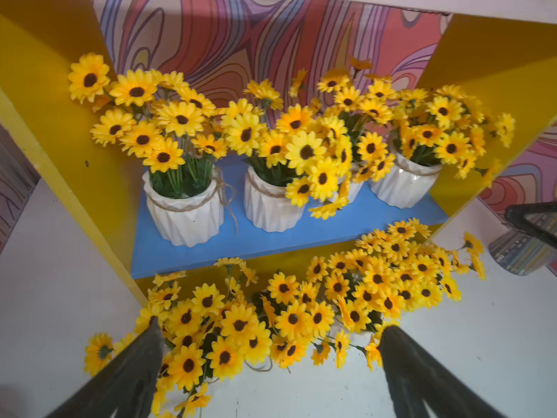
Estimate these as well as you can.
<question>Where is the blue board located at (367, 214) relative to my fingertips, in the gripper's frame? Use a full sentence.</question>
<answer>The fingertips will meet the blue board located at (367, 214) after a gripper-frame move of 158 mm to the right, 94 mm down and 270 mm forward.</answer>
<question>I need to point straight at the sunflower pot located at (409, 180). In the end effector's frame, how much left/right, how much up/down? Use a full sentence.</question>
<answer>In the gripper frame, pointing the fingers straight at the sunflower pot located at (409, 180) calls for a shift of 213 mm to the right and 41 mm down.</answer>
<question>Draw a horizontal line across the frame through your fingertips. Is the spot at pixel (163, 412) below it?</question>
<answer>Yes.</answer>
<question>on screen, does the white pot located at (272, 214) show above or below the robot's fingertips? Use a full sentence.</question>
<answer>The white pot located at (272, 214) appears above the robot's fingertips in the frame.</answer>
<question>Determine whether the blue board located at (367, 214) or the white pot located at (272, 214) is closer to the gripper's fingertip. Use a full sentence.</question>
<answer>Of the white pot located at (272, 214) and the blue board located at (367, 214), the fingertips are closer to the white pot.</answer>
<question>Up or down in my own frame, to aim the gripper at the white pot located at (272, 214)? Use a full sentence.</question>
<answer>To aim directly at the white pot located at (272, 214), the end effector must shift, in its own frame, down.</answer>
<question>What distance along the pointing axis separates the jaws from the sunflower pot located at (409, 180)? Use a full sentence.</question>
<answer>Measured along the approach axis, the fingertips are short of the sunflower pot located at (409, 180) by 272 mm.</answer>
